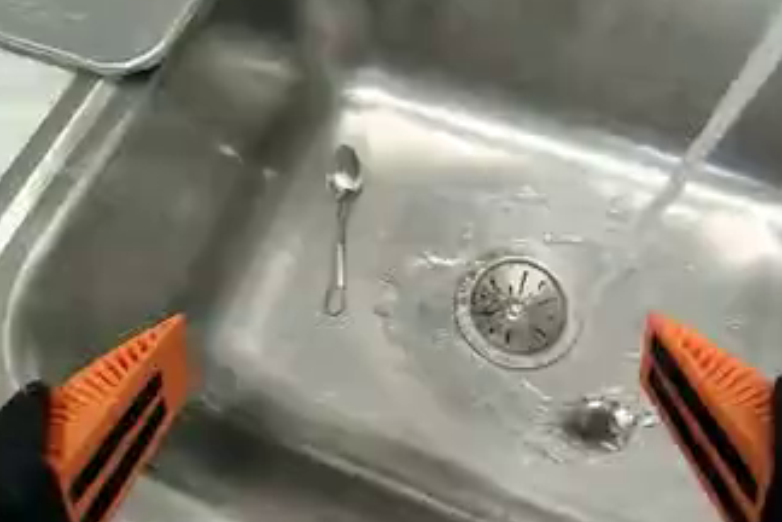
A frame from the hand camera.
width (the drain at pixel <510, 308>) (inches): 3.8
